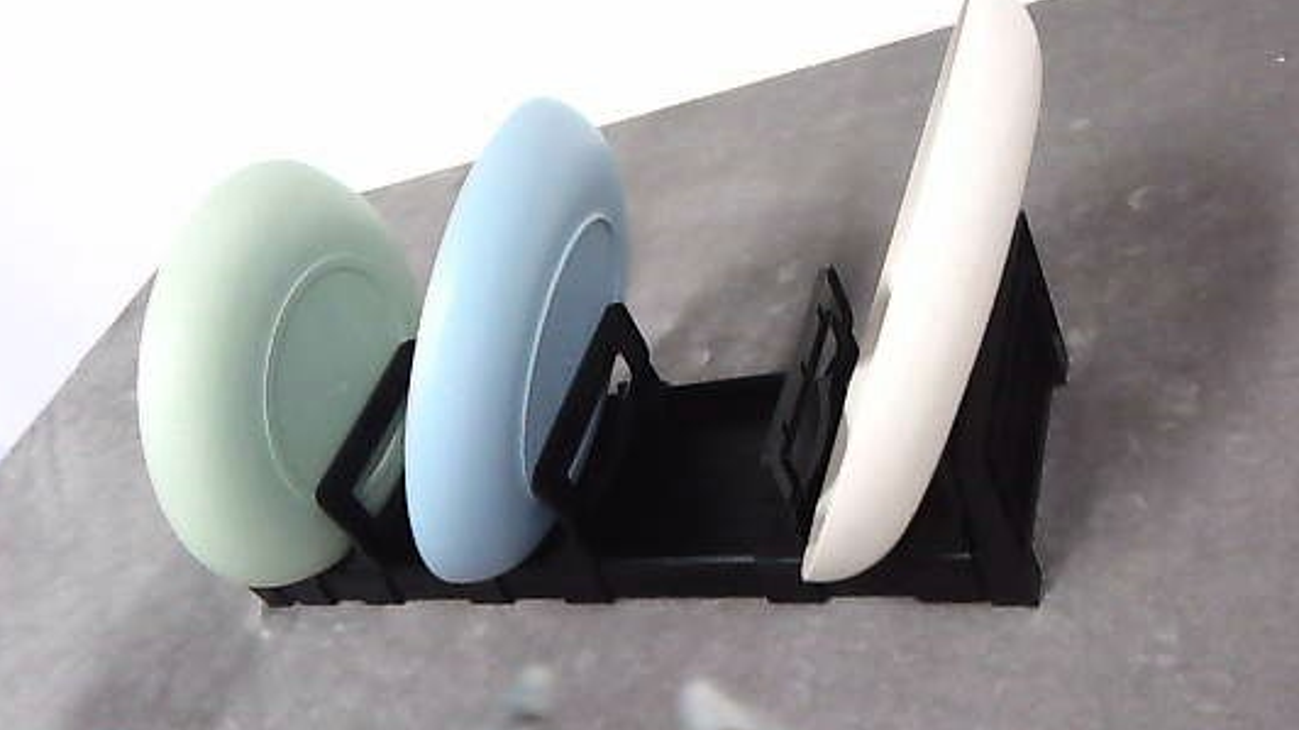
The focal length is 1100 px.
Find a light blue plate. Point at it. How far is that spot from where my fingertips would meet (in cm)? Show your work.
Where the fingertips would meet: at (618, 707), depth ≈ 13.4 cm
Light blue plate: at (533, 255), depth ≈ 38.0 cm
Forward = object depth − fingertip depth = 38.0 − 13.4 = 24.6 cm
Right of the fingertips ≈ -3.0 cm
Down from the fingertips ≈ -10.9 cm
Straight-line distance = √(forward² + right² + down²) = √(24.6² + (-3.0)² + (-10.9)²) = 27.1 cm
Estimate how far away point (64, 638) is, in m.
0.677
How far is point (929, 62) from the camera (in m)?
0.639
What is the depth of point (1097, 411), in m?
0.424
